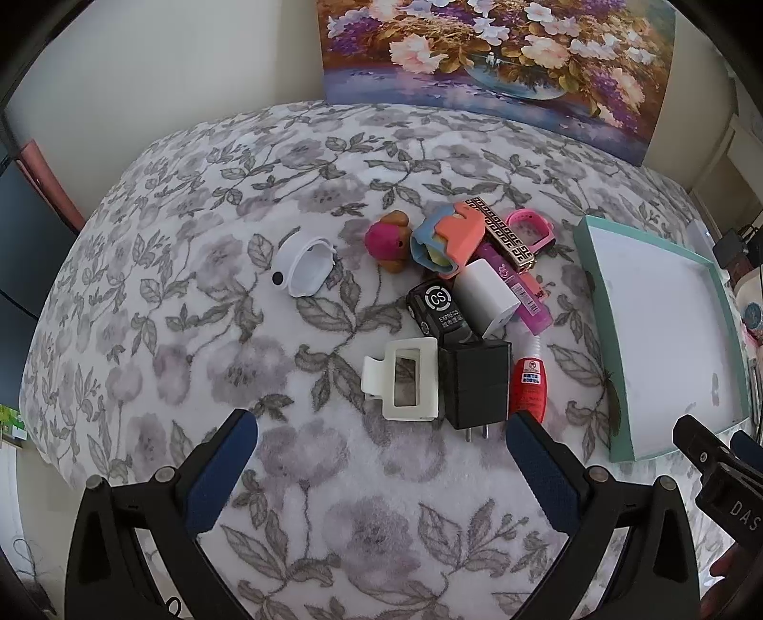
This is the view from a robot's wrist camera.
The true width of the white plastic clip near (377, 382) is 2 inches.
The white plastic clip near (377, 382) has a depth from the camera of 7 inches.
